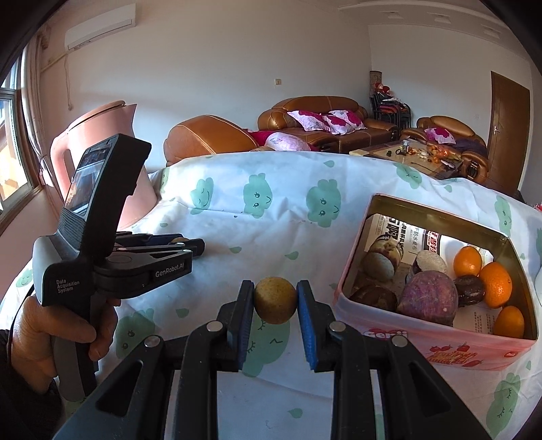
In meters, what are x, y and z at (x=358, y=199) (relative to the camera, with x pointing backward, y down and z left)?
(-0.236, -0.040, -0.103)

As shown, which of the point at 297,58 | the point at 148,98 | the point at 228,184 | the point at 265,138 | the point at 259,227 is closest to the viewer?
the point at 259,227

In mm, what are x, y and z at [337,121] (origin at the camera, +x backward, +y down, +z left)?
(-2282, -1421, -820)

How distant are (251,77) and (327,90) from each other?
4.550ft

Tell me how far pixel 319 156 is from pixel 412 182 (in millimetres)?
130

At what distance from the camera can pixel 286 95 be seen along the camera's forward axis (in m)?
2.396

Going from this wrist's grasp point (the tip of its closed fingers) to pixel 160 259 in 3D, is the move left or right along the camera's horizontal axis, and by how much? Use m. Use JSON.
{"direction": "left", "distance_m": 0.077}

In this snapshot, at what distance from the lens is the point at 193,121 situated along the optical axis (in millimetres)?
1130

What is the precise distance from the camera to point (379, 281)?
16.9 centimetres

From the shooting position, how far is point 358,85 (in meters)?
3.001

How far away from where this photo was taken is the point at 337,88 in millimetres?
2772

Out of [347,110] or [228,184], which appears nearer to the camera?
[228,184]

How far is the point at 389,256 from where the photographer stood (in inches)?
6.02

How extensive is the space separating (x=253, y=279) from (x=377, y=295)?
112 millimetres

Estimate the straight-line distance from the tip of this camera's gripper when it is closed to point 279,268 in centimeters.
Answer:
7.2

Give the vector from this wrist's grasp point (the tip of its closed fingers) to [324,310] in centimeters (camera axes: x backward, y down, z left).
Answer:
(4.1, -0.1, -2.2)

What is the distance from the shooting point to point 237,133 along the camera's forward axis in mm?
1099

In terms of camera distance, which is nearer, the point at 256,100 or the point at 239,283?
the point at 239,283

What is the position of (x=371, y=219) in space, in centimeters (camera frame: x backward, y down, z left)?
(-22.5, -1.6, -11.5)

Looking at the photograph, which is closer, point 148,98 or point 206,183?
point 206,183

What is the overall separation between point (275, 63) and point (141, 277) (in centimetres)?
297.7

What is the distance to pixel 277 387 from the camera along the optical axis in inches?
4.37

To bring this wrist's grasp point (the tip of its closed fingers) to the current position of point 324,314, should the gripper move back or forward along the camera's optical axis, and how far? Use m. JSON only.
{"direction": "back", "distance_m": 0.044}

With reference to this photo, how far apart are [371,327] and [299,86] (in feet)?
10.414

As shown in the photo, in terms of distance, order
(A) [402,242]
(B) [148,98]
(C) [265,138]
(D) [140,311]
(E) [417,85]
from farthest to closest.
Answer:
(E) [417,85] → (B) [148,98] → (C) [265,138] → (A) [402,242] → (D) [140,311]

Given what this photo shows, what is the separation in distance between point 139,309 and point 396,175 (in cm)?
32.9

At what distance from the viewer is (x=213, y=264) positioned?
21.3 centimetres
